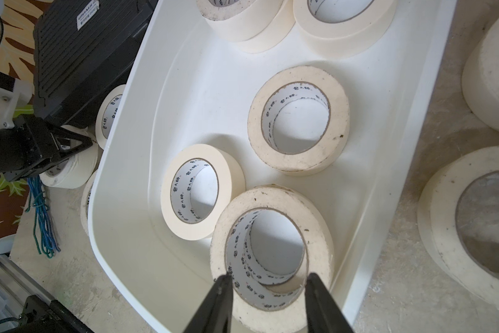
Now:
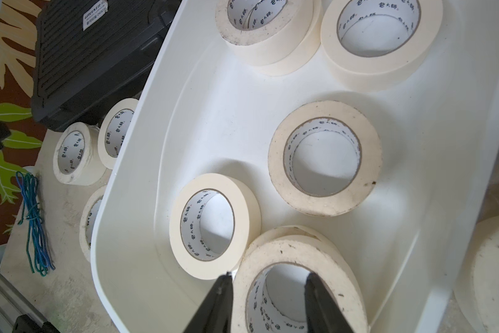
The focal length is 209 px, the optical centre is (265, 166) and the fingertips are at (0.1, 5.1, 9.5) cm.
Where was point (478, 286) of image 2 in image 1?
[434, 219]
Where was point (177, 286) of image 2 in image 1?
[169, 251]
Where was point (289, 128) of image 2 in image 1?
[266, 94]
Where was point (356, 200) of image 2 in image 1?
[326, 153]
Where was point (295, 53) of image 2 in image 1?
[271, 27]
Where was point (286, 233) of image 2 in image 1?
[262, 187]
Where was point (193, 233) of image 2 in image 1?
[183, 202]
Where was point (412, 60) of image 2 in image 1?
[375, 22]
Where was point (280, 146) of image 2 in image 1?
[258, 112]
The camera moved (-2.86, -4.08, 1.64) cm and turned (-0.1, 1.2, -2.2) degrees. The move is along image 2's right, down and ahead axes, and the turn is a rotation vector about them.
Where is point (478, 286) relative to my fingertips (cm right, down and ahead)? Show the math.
In image 1: (434, 219)
Lens distortion: small
Corrected for the turn = (434, 219) rotated by (0.1, -1.2, 2.2) degrees = (425, 224)
Parallax in y = 224 - 286 = -62 px
Pixels from centre = 224 - 166 = 58 px
Depth = (focal length * move down - pixels from centre * move ahead) / parallax = (209 * (-4.08) - 58 * 1.64) / (-62) = (-852.72 - 95.12) / (-62) = -947.84 / (-62) = 15.3 cm
Right of the camera ~ 15.6 cm
Down from the camera ~ 8.2 cm
Offset = (right, down, depth) - fingertips = (15.6, 8.2, 15.3) - (0.1, 5.1, 9.5) = (15.5, 3.1, 5.8) cm
Is that point where the fingertips would close? no
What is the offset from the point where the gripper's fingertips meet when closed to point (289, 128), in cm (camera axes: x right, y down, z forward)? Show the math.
In image 1: (266, 94)
Lens distortion: small, but non-square pixels can throw off triangulation
Estimated depth ~ 23.8 cm
Right of the camera ~ 2.8 cm
Down from the camera ~ -4.1 cm
Offset = (right, down, depth) - fingertips = (2.8, -4.1, 23.8) - (0.1, 5.1, 9.5) = (2.7, -9.2, 14.3) cm
Is that point where the fingertips would close? no
